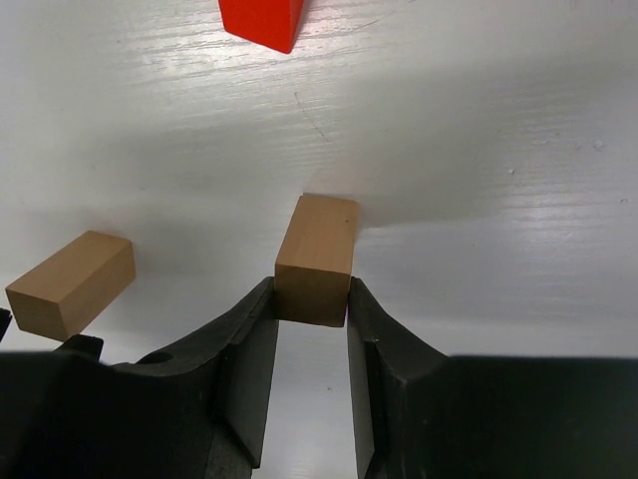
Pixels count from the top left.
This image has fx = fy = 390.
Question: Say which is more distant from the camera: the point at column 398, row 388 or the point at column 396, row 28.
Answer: the point at column 396, row 28

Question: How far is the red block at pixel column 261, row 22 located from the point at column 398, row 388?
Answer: approx. 5.0 inches

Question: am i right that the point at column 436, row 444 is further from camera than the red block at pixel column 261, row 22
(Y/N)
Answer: N

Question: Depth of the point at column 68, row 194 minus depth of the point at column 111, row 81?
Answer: approx. 1.3 inches

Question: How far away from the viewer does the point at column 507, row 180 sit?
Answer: approx. 5.8 inches

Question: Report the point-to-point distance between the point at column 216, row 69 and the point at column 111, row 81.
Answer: approx. 1.9 inches

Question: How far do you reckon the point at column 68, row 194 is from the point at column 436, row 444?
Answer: approx. 8.3 inches

